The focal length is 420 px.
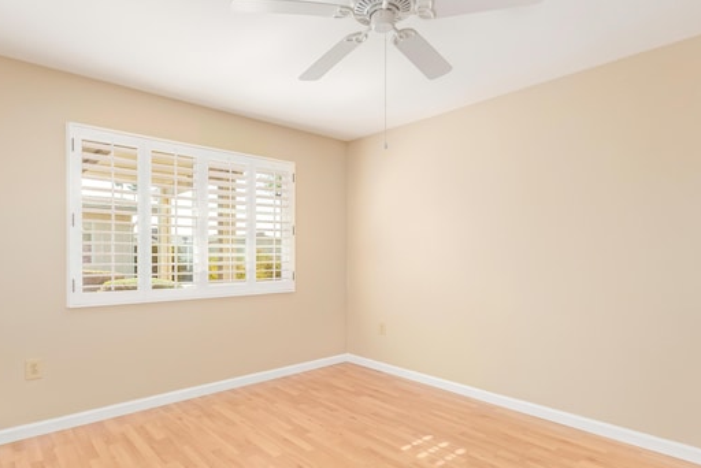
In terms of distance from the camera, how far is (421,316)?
388 centimetres

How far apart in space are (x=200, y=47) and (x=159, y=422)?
2516 mm

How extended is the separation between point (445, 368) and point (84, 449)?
2.76 m

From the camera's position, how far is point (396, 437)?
106 inches

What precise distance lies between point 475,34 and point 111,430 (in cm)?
339

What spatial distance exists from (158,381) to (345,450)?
1.64m

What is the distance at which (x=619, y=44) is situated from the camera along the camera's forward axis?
2620 mm

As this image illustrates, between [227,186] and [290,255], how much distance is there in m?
0.92

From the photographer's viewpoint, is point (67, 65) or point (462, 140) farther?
point (462, 140)

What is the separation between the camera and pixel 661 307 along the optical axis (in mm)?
2598

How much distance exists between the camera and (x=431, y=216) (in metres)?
3.84

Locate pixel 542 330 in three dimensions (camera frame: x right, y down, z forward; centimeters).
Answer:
(141, 72, 309)

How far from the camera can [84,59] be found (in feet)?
8.71

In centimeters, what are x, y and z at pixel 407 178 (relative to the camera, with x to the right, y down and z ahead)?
(54, -52, 406)

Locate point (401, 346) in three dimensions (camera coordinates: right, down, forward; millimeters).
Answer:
(494, 1104, 4021)

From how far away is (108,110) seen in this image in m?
3.01

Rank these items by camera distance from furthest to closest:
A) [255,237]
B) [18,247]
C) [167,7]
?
[255,237], [18,247], [167,7]

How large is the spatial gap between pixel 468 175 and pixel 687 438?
2.24 meters

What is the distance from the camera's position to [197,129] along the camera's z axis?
350 centimetres

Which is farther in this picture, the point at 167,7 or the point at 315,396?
the point at 315,396

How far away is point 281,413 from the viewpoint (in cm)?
303

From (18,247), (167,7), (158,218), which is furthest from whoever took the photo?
(158,218)
